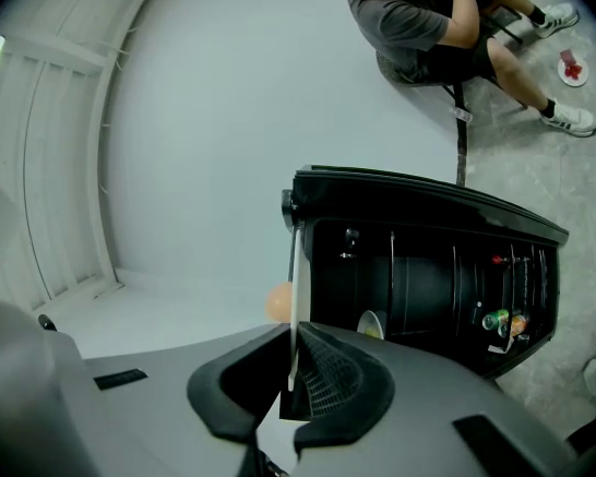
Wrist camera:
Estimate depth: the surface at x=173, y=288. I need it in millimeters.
Roughly 1055 millimeters.
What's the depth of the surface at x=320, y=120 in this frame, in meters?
Roughly 0.733 meters.
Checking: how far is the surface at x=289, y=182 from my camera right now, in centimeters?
Roughly 82.4 centimeters.
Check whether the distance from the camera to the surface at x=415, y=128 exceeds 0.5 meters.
Yes.
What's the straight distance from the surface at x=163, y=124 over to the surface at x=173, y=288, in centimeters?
Roughly 115.4 centimeters.
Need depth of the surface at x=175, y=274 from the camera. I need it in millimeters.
Roughly 1024 millimeters.
